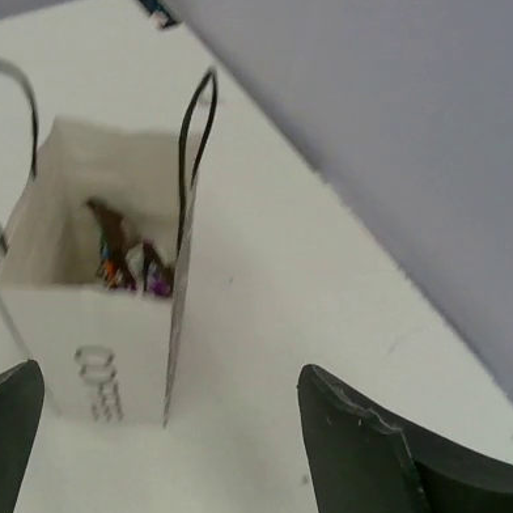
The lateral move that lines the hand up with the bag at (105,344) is 5 cm left.
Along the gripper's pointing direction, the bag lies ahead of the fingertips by 10 cm.
